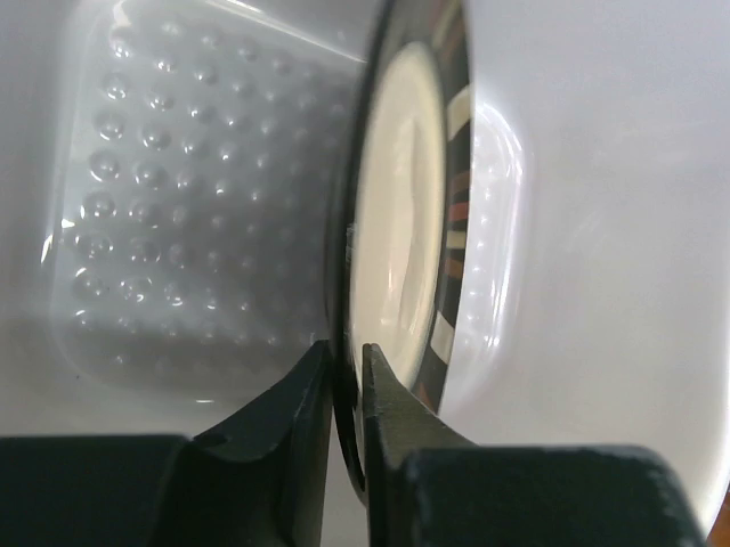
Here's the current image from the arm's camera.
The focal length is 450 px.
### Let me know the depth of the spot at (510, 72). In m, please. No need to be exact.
0.27 metres

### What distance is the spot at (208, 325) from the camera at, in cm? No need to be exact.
22 centimetres

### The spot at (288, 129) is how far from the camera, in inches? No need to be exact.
9 inches

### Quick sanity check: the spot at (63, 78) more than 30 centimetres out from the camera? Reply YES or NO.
NO

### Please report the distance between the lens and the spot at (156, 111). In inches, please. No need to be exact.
8 inches

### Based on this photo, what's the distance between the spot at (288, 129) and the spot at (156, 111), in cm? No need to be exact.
6 centimetres

